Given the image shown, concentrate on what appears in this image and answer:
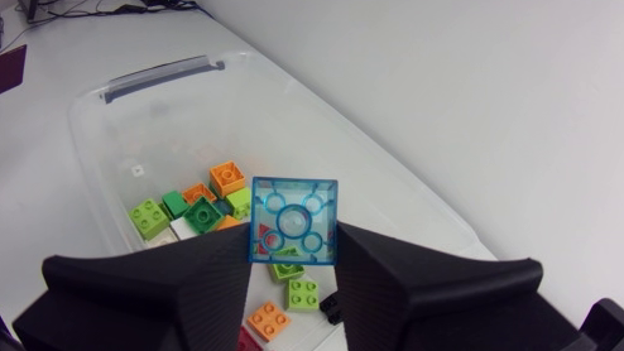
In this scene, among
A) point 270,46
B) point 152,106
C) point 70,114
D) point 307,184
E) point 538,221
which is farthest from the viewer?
point 270,46

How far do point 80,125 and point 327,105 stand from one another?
47.0 centimetres

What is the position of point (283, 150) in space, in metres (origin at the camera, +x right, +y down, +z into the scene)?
(-0.029, -0.025, 0.291)

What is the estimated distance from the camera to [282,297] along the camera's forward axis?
0.289 metres

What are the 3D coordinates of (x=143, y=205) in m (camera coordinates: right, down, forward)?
(-0.174, 0.034, 0.261)

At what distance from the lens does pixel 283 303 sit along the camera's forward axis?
0.285 m

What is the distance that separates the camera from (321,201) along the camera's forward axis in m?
0.102

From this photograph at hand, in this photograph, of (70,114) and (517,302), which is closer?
(517,302)

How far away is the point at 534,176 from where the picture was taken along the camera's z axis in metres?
0.344

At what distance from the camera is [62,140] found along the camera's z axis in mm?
315

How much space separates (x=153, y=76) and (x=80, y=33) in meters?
0.645

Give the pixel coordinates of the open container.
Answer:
[126,157]

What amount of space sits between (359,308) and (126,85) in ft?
0.739

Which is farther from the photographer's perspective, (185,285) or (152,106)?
(152,106)

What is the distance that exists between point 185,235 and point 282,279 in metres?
0.109

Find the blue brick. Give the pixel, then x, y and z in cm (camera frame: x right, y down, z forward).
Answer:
[292,221], at (-0.7, 1.6, 10.0)

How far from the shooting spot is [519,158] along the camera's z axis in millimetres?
355

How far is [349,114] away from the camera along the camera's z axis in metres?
0.556

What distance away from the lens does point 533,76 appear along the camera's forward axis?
29.2 centimetres

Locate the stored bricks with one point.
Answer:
[202, 191]
